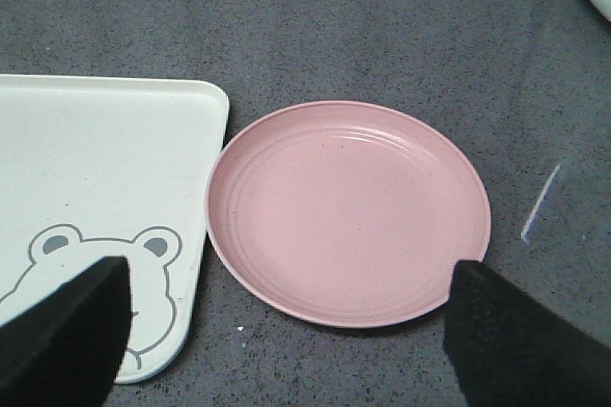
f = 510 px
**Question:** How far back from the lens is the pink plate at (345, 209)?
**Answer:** 38.4 cm

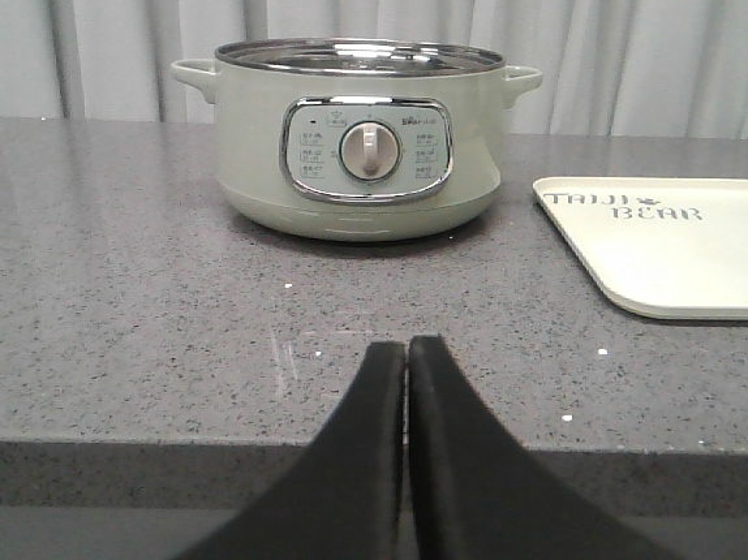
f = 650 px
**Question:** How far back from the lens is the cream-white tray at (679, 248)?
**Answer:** 49.8 cm

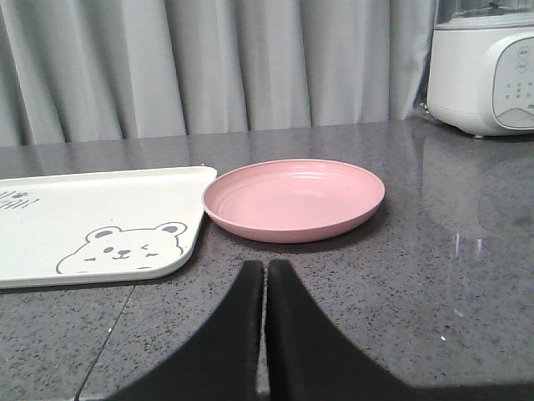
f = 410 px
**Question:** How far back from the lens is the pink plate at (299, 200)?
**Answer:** 47.7 cm

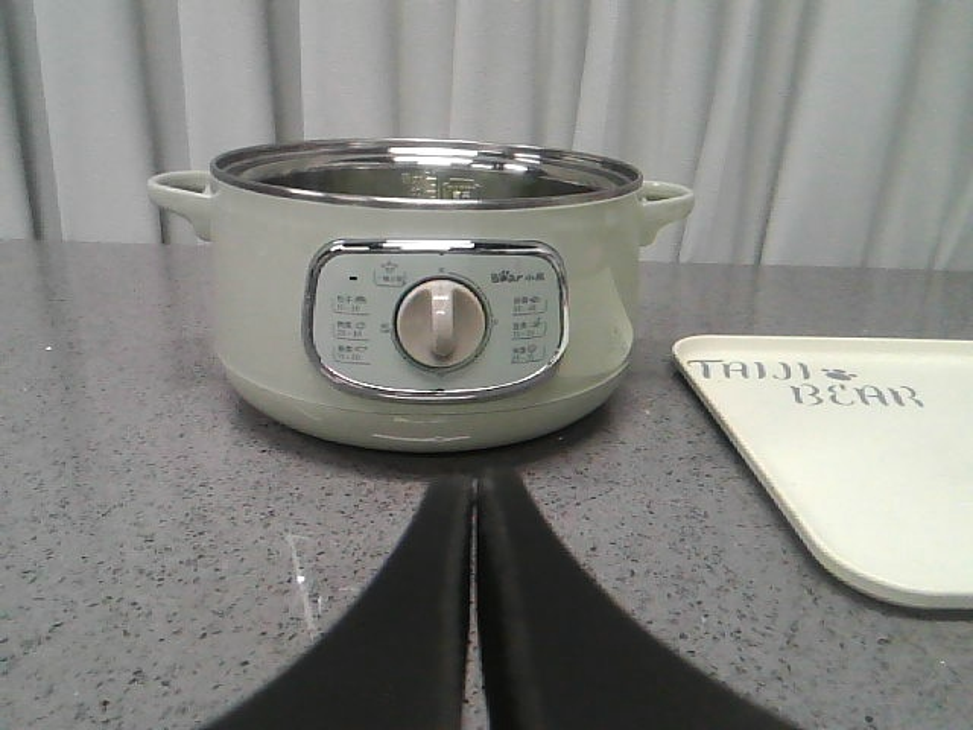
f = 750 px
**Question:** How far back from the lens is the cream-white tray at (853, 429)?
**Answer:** 41.9 cm

